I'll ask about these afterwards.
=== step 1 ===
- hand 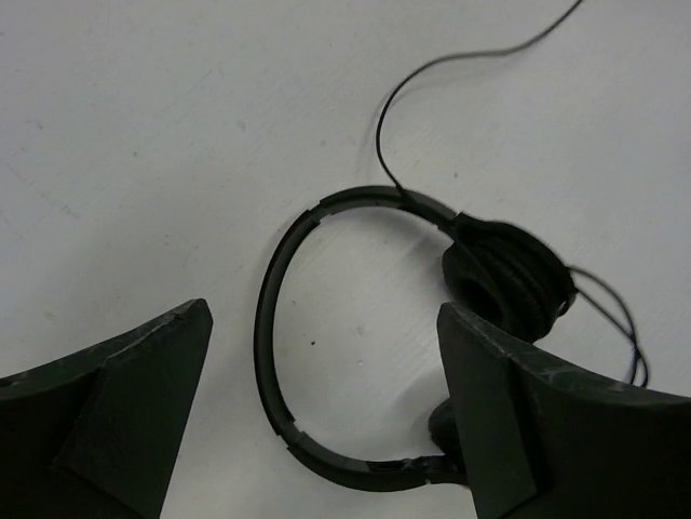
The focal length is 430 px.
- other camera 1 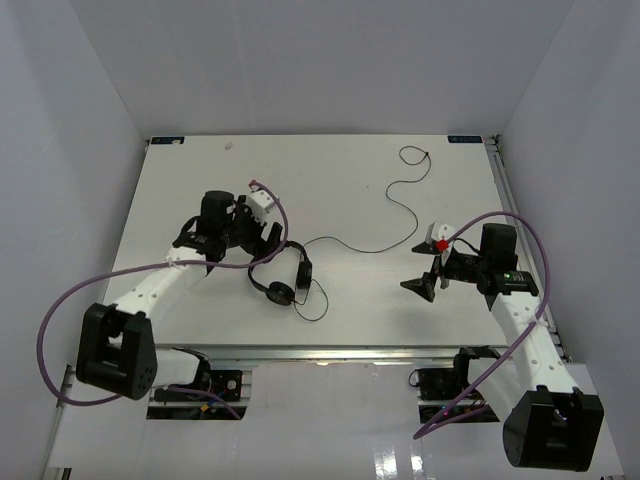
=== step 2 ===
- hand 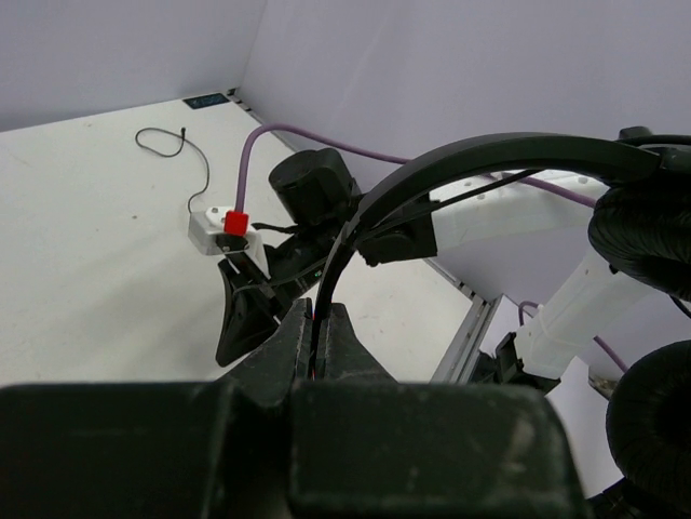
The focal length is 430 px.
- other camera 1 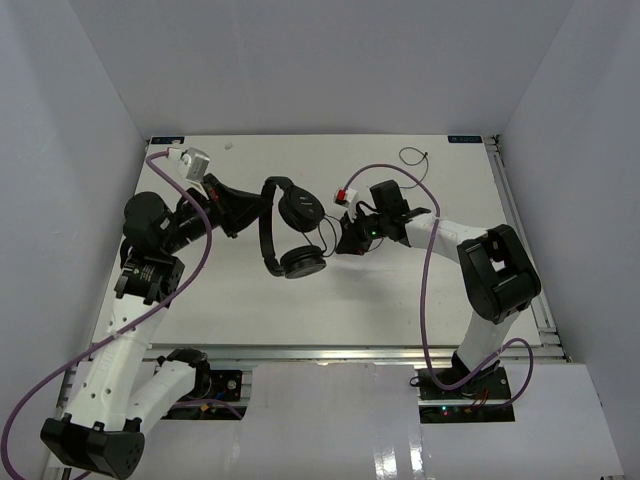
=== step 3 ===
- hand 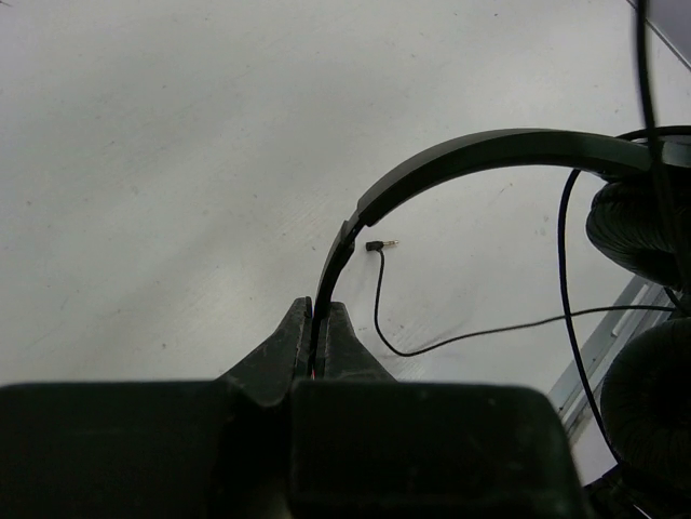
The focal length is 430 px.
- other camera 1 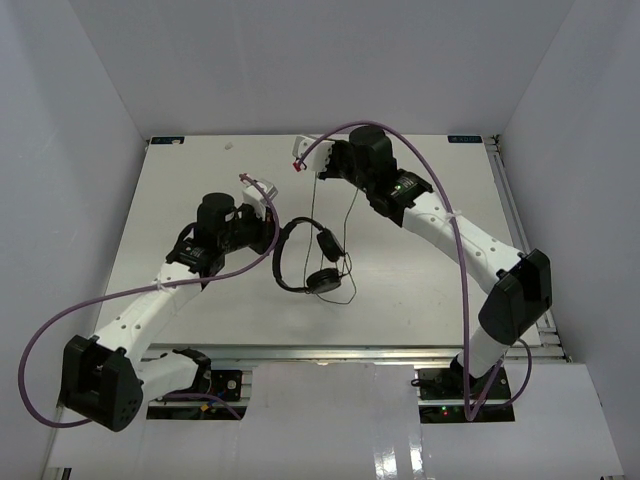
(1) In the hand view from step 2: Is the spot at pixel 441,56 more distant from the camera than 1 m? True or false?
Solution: False.
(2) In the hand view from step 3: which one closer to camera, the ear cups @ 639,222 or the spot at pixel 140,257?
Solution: ear cups @ 639,222
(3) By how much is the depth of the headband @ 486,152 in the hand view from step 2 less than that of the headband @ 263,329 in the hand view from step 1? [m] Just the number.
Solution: 0.145
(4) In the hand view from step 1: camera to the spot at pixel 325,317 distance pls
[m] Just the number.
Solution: 0.258
